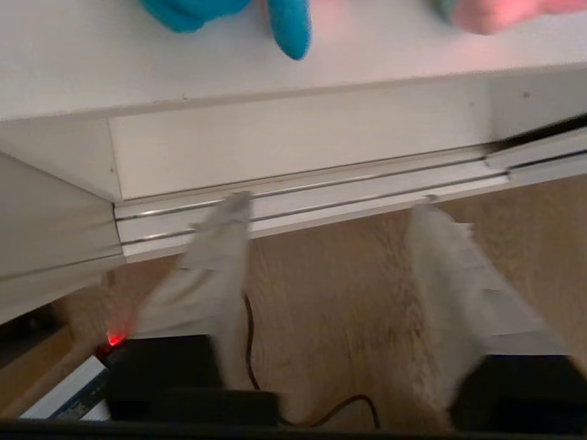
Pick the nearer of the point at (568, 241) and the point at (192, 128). The point at (192, 128) is nearer.
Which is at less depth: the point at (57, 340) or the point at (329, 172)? The nearer one is the point at (57, 340).
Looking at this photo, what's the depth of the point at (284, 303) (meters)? 0.800 m.
